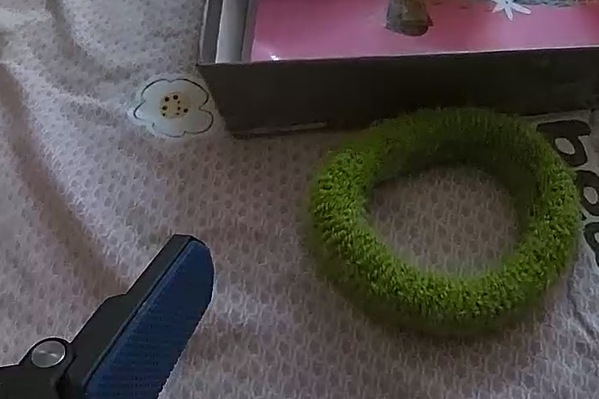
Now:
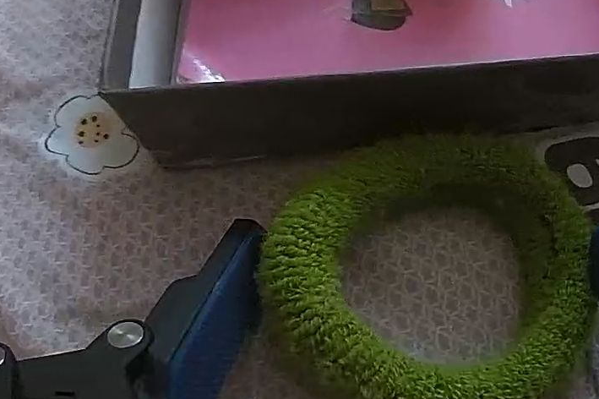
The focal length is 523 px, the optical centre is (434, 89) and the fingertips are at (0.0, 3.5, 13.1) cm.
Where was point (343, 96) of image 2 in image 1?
[382, 74]
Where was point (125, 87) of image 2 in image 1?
[215, 62]
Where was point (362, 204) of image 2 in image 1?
[384, 156]
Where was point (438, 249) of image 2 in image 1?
[448, 196]
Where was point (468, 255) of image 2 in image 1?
[472, 201]
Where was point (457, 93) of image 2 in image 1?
[467, 82]
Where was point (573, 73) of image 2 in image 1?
[561, 72]
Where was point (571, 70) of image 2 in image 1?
[559, 69]
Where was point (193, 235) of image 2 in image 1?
[256, 181]
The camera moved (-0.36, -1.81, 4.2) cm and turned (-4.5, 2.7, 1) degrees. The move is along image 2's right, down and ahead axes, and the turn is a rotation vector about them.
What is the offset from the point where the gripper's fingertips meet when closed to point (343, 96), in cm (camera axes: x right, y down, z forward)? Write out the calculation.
In image 1: (382, 74)
Lens distortion: small
Corrected for the turn = (382, 74) rotated by (4.5, -2.7, -1) degrees = (356, 34)
Parallax in y = 34 - 96 = -62 px
Pixels from centre = 34 - 89 = -55 px
Depth = (focal length * move down - pixels from centre * move ahead) / parallax = (523 * (-1.81) - (-55) * 4.2) / (-62) = (-946.63 - (-231)) / (-62) = -715.63 / (-62) = 11.5 cm
Right of the camera = (x - centre x) * depth / focal length = (343 - 434) * 11.5 / 523 = -2.0 cm
Down from the camera = (y - centre y) * depth / focal length = (96 - 89) * 11.5 / 523 = 0.2 cm
From the fingertips = (right, down, depth) - fingertips = (-2.0, 0.2, 11.5) - (0.0, 3.5, 13.1) = (-2.0, -3.3, -1.6) cm
Between the fingers? no
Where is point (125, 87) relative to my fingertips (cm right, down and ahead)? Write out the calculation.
In image 1: (215, 62)
Lens distortion: significant, but it mostly cancels in the depth
Corrected for the turn = (215, 62) rotated by (4.5, -2.7, -1) degrees = (183, 24)
Parallax in y = 24 - 87 = -63 px
Pixels from centre = 24 - 89 = -65 px
Depth = (focal length * move down - pixels from centre * move ahead) / parallax = (523 * (-1.81) - (-65) * 4.2) / (-63) = (-946.63 - (-273)) / (-63) = -673.63 / (-63) = 10.7 cm
Right of the camera ≈ -7.2 cm
Down from the camera ≈ 0.0 cm
From the fingertips = (right, down, depth) - fingertips = (-7.2, 0.0, 10.7) - (0.0, 3.5, 13.1) = (-7.2, -3.5, -2.4) cm
Between the fingers? no
